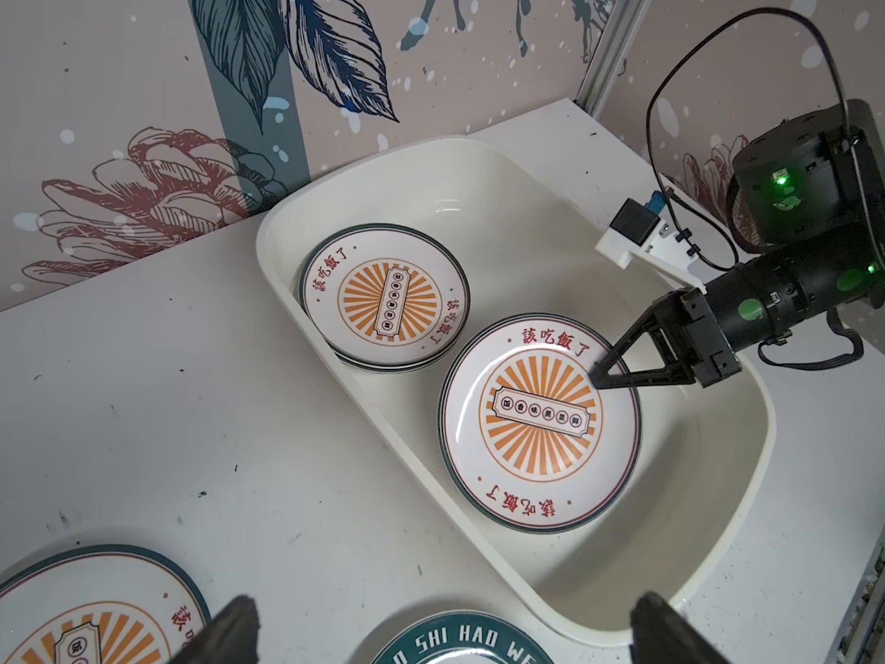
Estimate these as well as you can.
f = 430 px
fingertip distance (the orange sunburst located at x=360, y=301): 39.1 centimetres
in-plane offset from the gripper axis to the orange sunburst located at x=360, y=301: 8.3 centimetres to the left, then 5.6 centimetres down
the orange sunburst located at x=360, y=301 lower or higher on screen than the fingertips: higher
